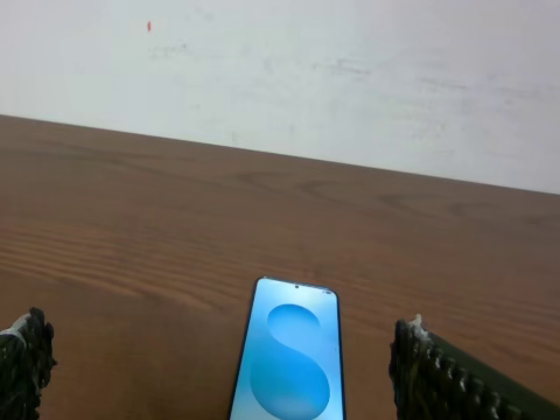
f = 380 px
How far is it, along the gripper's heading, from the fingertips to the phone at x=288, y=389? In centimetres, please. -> 10.8 centimetres.
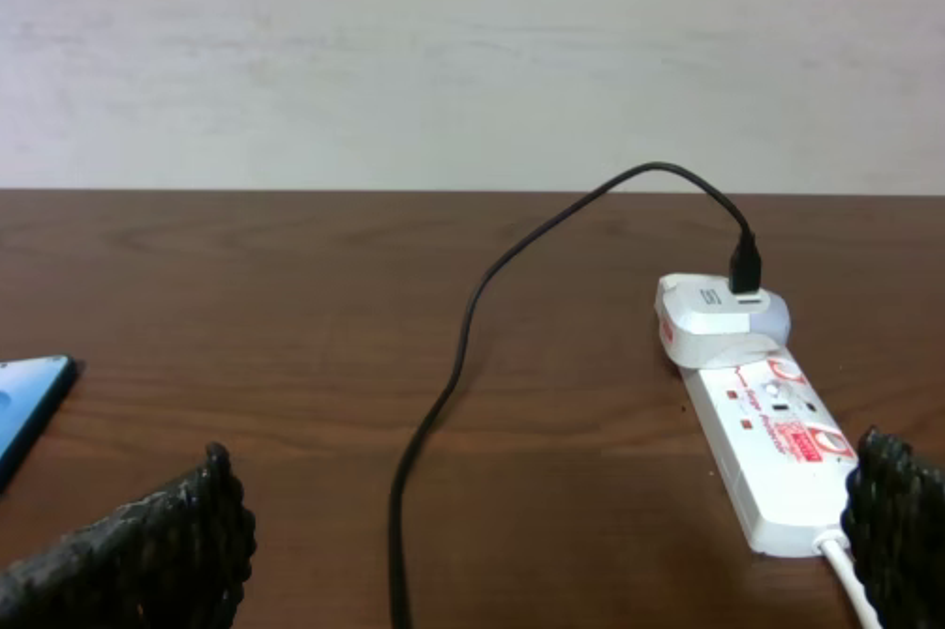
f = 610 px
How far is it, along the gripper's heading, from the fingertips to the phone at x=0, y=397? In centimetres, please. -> 20.3 centimetres.
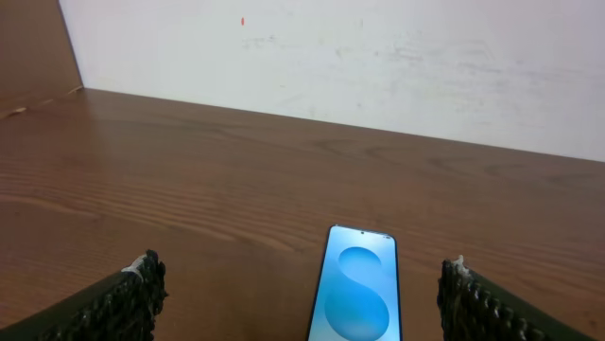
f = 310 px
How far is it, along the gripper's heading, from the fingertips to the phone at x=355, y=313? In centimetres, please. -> 11.1 centimetres.
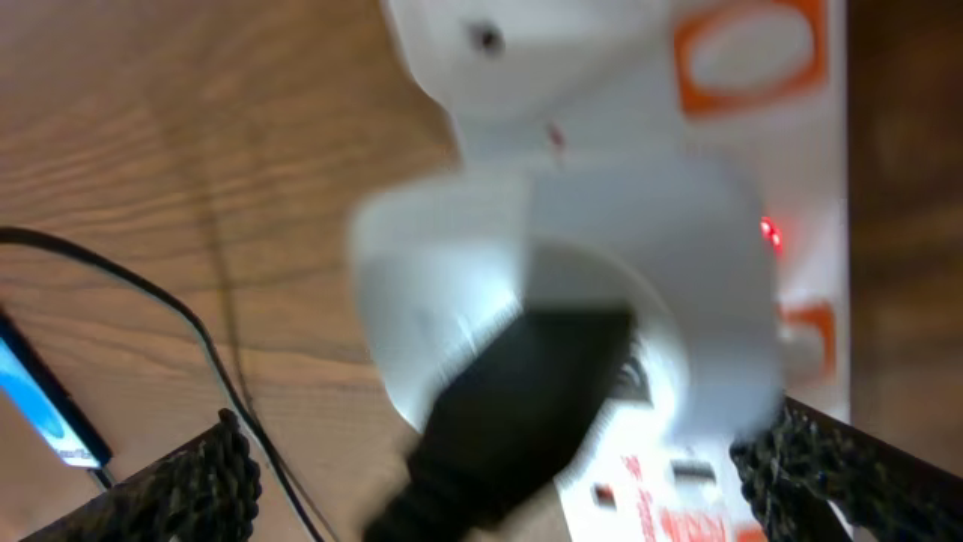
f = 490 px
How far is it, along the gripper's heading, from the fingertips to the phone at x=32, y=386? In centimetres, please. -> 18.2 centimetres.
